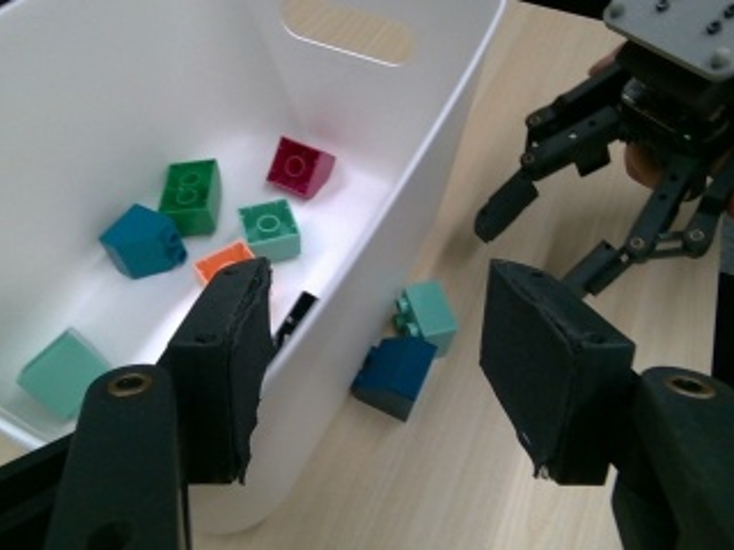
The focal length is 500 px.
Seen from the camera, which is farther off, the surface at column 166, row 214 or the surface at column 441, row 464?
=> The surface at column 166, row 214
Tell me the distance from the viewpoint to the surface at column 340, row 225.
=> 0.325 m
Give me the depth of the surface at column 703, row 186.
=> 0.245 m
Figure out whether the surface at column 319, row 65 or the surface at column 574, row 195 is nearer the camera.
=> The surface at column 319, row 65
So is the surface at column 313, row 262 further from the camera than 0.7 m, would you say? Yes or no?
=> No
What is the Euclidean distance between the surface at column 441, row 464 and the surface at column 166, row 214?
=> 0.206 m
How far are the surface at column 703, row 186 and the surface at column 574, row 195 from each other?
=> 0.117 m
Give me the direct distance from the surface at column 319, row 65 to the surface at column 340, row 225.
=> 0.101 m
